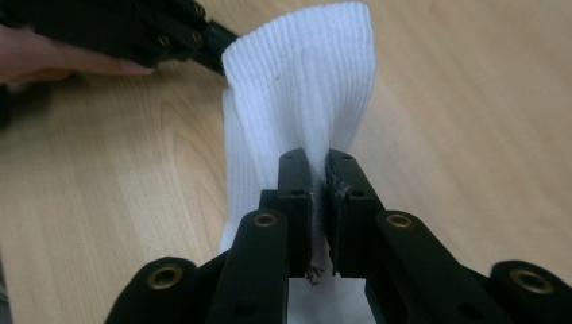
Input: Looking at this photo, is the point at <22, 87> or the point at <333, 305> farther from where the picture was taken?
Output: the point at <22, 87>
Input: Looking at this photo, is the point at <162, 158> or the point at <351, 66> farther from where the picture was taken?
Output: the point at <162, 158>
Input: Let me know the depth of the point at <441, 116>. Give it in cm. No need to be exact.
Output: 20 cm
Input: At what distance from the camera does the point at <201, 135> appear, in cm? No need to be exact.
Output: 20 cm
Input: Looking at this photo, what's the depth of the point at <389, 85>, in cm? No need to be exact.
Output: 21 cm
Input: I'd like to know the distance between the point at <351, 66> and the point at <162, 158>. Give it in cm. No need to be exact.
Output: 14 cm
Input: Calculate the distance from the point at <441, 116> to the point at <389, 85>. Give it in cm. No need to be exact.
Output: 4 cm
